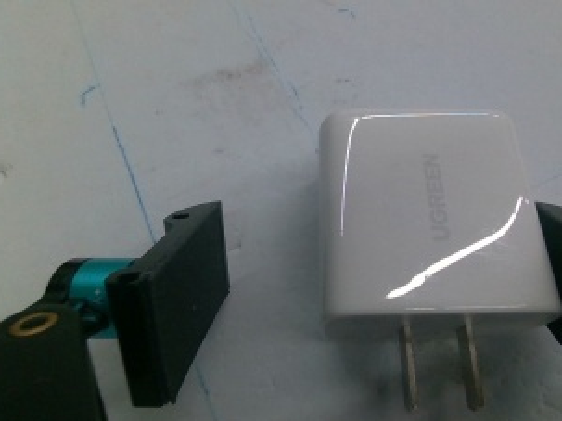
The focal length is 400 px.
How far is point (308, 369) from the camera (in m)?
0.096
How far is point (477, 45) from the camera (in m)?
0.146
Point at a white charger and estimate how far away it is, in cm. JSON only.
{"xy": [436, 264], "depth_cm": 7.9}
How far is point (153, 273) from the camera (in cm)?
6.4
